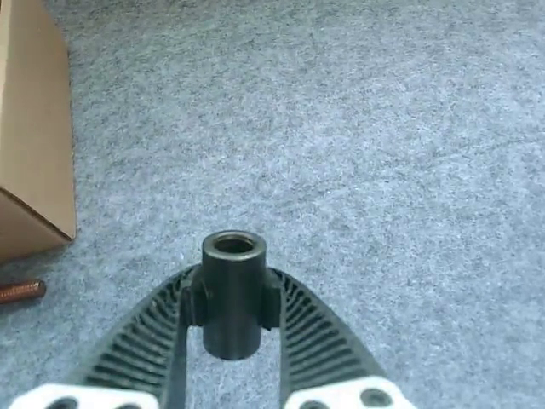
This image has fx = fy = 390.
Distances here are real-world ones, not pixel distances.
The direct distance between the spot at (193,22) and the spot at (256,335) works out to 257 mm.
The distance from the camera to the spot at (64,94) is 262 mm.
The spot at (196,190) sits 223 mm from the camera.
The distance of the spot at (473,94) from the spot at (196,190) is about 173 mm.
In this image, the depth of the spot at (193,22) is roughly 297 mm.
